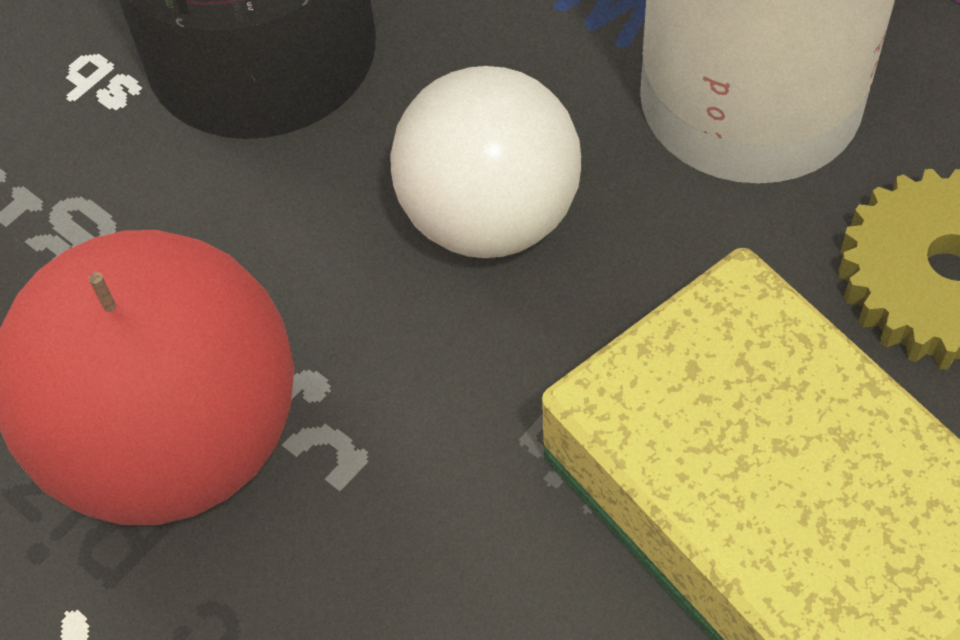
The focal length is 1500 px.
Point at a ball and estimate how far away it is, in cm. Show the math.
Position in the image: (485, 161)
Edge pixels: (485, 66), (485, 257)
Apparent size = 257 - 66 = 191 px
Physical size ≈ 4.2 cm
Distance = focal length × physical size / apparent size = 1500 × 4.2 / 191 = 33.0 cm
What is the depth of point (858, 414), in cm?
29.3
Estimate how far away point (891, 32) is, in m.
0.379
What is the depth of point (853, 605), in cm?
27.3
